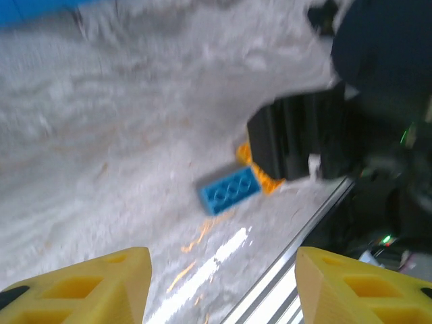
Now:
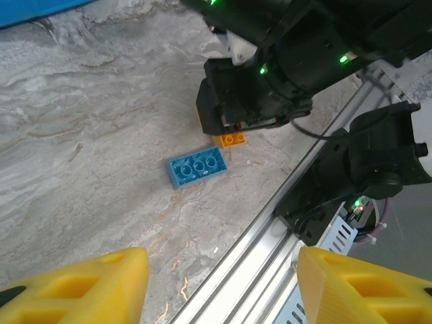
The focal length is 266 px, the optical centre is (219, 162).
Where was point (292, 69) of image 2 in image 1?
moved
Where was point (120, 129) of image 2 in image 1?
[150, 147]
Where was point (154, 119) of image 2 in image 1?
[187, 136]
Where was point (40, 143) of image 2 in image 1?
[64, 159]
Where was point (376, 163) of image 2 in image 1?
moved
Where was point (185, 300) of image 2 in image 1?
out of view
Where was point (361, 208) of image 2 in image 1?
[388, 244]
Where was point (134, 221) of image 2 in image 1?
[159, 251]
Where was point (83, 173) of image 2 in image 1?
[108, 196]
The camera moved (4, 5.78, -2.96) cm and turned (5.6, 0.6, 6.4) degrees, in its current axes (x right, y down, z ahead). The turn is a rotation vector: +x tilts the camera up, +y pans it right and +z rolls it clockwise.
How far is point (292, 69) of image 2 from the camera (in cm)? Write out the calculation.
In image 1: it moved, so can't triangulate
Estimated depth ≈ 18.3 cm
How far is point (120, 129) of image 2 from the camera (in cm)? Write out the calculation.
In image 1: (150, 147)
Lens distortion: small
With the camera's turn undone = (150, 147) rotated by (-5.6, -0.6, -6.4) degrees = (147, 181)
Parallax in y = 181 - 129 = 52 px
Pixels from centre = 181 - 162 = 19 px
Depth = (focal length · move down - pixels from centre · move ahead) / parallax = (266 · 5.78 - 19 · (-2.96)) / 52 = (1537.48 - (-56.24)) / 52 = 1593.72 / 52 = 30.6 cm
